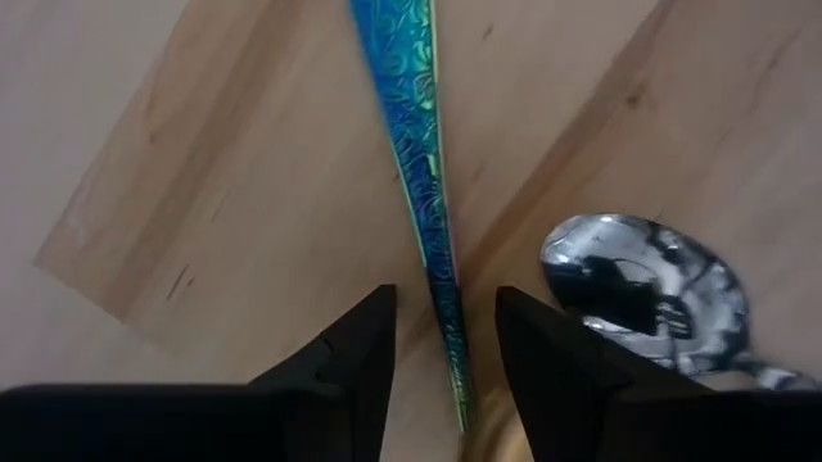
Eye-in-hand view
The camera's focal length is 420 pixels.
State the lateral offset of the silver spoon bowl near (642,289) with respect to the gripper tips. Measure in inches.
Right by 1.9 in
